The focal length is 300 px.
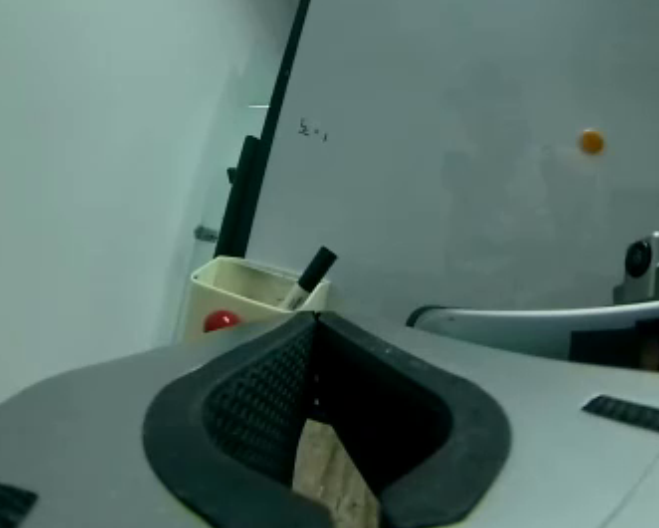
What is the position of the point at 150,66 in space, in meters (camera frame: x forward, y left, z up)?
(1.146, 0.929, 0.948)

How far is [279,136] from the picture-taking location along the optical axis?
39.4 cm

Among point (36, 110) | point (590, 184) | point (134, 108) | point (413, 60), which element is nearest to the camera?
point (590, 184)

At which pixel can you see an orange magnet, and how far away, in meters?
(592, 144), 0.307 meters

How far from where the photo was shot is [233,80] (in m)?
1.806

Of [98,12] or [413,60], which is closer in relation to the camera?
[413,60]

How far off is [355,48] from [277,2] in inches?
105.90

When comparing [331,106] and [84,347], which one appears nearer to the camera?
[331,106]

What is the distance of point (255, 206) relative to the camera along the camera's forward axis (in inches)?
15.57

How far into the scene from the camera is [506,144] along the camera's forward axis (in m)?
0.332

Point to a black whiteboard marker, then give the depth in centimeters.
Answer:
(313, 269), 26.7 centimeters

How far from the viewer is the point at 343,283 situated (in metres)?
0.368

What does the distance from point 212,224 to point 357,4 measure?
1.819 m

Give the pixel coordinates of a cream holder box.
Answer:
(249, 291)

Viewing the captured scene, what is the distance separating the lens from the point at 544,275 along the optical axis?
321 millimetres

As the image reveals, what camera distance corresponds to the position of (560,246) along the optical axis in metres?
0.317

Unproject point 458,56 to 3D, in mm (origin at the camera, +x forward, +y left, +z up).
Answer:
(344, -195, 284)

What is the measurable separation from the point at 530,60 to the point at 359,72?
0.849 feet

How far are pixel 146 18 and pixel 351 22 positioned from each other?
4.525ft

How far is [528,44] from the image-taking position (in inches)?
12.64
